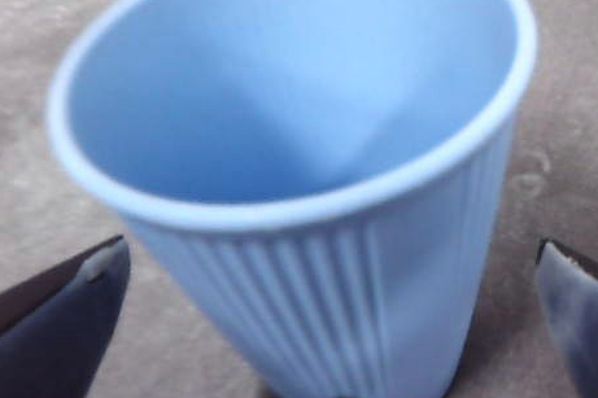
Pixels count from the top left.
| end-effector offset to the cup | Left 0.5 inches, up 0.9 inches, forward 1.3 inches |
